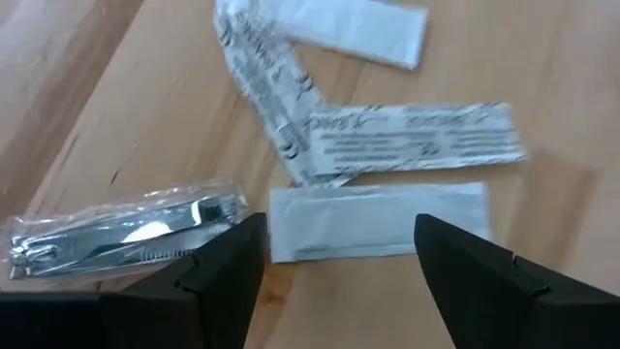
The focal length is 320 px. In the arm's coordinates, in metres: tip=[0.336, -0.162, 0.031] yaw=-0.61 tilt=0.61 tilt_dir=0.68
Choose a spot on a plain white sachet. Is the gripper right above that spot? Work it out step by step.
Plain white sachet: pixel (378, 222)
Going straight down, the gripper lands at: (330, 234)
Error right in the picture: about 0.020 m
Error up in the picture: about 0.005 m
Picture right, in the arm's axes = (cos(yaw), sin(yaw)) = (cos(-0.61), sin(-0.61)) = (0.820, -0.573)
Picture up, in the arm's axes = (-sin(yaw), cos(yaw)) = (0.573, 0.820)
Move = error right * picture right + error up * picture up = 0.020 * (0.820, -0.573) + 0.005 * (0.573, 0.820) = (0.019, -0.007) m
New position = tip + move = (0.336, -0.162) + (0.019, -0.007) = (0.355, -0.169) m
Distance to move = sqrt(0.019^2 + (-0.007)^2) = 0.02025 m
Lined up (within 0.02 m)? 0.02025 >= 0.02, so no
